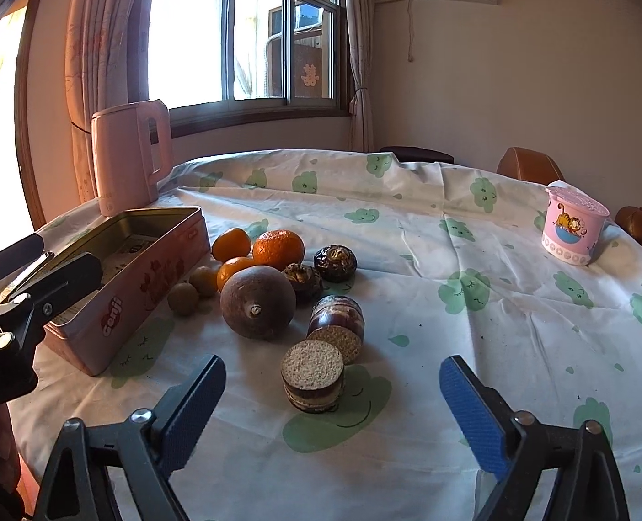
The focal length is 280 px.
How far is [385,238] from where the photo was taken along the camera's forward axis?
1.003 feet

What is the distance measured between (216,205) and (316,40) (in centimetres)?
221.0

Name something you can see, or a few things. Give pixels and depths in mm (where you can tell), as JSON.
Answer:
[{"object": "big brown round fruit", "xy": [257, 304], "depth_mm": 159}, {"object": "pink cartoon cup", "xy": [572, 229]}]

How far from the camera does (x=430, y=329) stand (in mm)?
184

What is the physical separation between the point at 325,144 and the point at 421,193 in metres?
1.891

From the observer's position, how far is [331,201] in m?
0.410

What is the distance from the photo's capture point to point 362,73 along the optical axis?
195.1 centimetres

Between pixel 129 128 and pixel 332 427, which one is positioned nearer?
pixel 332 427

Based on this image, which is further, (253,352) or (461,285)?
(461,285)

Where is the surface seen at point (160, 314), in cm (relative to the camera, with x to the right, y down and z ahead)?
(-13.3, 4.3, 20.2)

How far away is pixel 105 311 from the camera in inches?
6.11

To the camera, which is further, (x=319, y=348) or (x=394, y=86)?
(x=394, y=86)

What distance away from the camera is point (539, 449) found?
0.137 feet

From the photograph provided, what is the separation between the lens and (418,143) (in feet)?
7.443

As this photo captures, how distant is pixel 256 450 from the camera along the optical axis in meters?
0.113

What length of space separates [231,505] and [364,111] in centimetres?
250.0

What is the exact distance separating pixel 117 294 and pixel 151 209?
0.555 ft

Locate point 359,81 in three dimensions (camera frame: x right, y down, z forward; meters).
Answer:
(0.307, -1.510, 1.997)
